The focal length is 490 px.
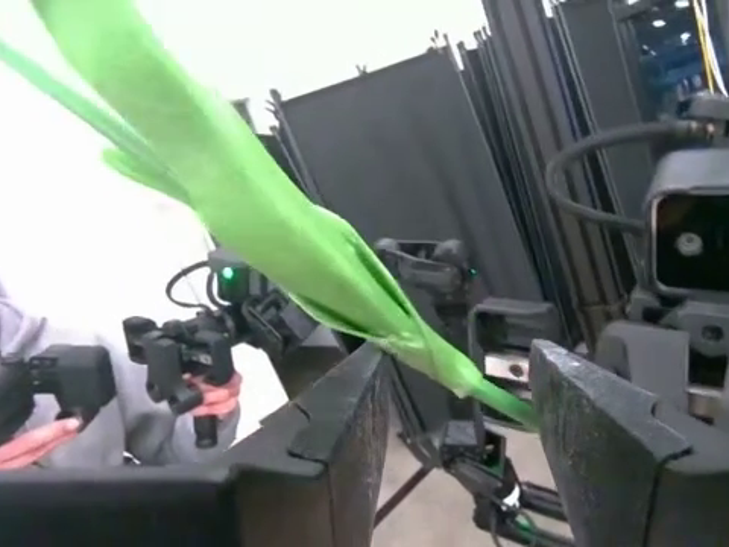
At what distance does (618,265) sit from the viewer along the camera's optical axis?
1.254 ft

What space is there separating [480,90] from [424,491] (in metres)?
1.814

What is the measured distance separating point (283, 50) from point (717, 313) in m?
2.531

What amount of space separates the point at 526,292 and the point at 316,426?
234.6cm

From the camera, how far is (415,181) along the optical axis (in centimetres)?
215.4

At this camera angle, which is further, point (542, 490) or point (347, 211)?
point (347, 211)

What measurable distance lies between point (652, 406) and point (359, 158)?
2.109 m

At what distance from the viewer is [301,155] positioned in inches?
82.01

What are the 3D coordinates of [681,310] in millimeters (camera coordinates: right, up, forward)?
(113, -13, 162)

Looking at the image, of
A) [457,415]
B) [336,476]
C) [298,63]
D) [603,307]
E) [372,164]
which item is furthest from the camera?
[298,63]

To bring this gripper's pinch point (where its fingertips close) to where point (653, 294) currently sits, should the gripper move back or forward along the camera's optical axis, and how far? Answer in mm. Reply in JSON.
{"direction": "forward", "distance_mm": 71}

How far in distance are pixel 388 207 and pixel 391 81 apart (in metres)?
0.540

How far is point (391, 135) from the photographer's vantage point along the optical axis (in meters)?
2.121

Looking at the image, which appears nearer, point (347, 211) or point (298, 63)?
point (347, 211)

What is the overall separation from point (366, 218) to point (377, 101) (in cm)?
50.1

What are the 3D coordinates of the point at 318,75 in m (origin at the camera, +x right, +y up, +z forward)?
(-0.214, 0.950, 2.381)

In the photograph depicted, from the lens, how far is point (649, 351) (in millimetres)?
149

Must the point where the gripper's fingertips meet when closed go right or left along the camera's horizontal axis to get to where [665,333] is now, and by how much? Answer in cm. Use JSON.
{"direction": "right", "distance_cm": 7.5}

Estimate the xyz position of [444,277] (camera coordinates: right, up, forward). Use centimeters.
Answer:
(9.3, -0.5, 55.7)

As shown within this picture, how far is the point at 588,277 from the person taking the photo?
0.388 metres

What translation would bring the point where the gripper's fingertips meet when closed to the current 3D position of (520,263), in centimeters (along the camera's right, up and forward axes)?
(72.1, 6.5, 215.7)

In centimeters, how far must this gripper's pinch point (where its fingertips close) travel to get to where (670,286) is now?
11.5

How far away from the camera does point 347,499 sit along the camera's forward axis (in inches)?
2.72

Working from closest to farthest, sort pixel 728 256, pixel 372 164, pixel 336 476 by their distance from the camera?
pixel 336 476, pixel 728 256, pixel 372 164

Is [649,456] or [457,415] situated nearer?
[649,456]

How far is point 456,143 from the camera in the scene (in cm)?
216.9

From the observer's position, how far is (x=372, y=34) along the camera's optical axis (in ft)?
7.588
